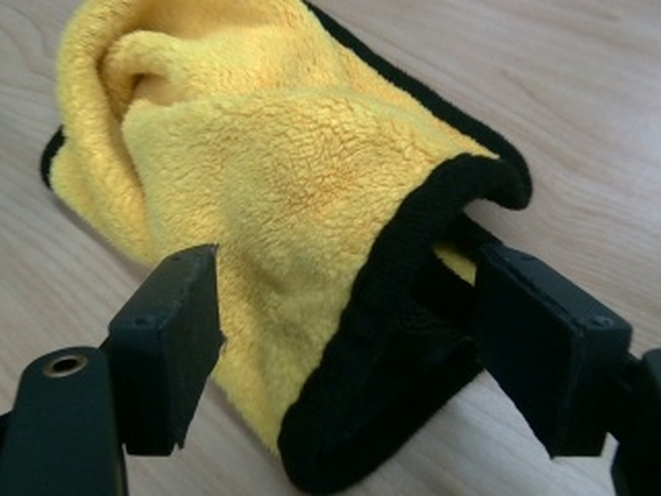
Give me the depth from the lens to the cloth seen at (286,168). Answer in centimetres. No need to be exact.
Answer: Depth: 10 centimetres.
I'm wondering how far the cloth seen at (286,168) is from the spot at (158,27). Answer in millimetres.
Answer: It's about 80 millimetres.
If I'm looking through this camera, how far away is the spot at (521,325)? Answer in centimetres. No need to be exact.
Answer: That's 8 centimetres.
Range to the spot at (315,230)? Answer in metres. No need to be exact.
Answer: About 0.10 metres from the camera.
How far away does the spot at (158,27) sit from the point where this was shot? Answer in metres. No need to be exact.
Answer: Depth: 0.14 metres.
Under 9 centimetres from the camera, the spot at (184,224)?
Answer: No.
